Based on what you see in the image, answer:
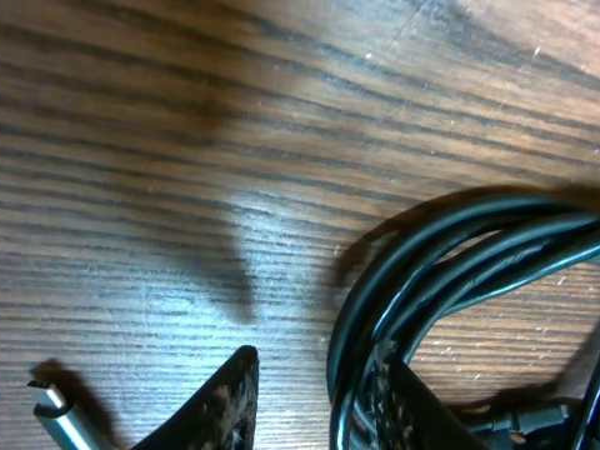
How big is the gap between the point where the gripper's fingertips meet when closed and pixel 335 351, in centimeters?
0.9

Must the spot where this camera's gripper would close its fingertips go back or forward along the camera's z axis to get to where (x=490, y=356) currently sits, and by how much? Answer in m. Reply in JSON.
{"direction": "forward", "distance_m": 0.034}

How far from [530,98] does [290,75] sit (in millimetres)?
51

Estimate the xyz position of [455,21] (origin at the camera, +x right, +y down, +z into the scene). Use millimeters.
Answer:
(29, -38, 73)

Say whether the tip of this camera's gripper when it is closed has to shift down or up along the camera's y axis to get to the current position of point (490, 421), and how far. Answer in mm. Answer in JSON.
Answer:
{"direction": "down", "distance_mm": 37}

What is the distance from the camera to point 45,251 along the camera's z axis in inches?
3.37

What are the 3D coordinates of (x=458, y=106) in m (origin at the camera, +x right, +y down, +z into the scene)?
(0.033, -0.024, 0.082)

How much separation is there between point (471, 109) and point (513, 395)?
0.114m

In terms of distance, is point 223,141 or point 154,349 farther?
point 154,349

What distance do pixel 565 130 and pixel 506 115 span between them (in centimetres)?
1.7

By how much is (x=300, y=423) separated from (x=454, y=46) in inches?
4.60

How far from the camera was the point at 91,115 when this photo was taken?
0.240ft

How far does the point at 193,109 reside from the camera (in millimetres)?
75

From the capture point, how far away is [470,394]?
0.139 metres

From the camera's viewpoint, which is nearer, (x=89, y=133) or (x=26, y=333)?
(x=89, y=133)

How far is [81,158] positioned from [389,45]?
6.0cm

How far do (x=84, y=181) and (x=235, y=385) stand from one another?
48 mm

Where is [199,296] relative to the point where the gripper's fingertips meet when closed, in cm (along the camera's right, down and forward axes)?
(-2.8, -1.7, 0.3)

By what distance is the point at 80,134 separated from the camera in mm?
74

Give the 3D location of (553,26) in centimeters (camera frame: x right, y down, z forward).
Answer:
(4.9, -3.9, 7.6)

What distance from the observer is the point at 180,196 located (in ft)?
0.274

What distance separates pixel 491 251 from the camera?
0.092m

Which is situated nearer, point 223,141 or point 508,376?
point 223,141

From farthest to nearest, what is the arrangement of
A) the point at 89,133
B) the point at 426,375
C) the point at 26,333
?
1. the point at 426,375
2. the point at 26,333
3. the point at 89,133

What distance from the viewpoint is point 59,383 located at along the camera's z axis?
106 mm

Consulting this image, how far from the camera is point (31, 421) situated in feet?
0.366

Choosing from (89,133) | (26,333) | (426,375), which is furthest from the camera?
(426,375)
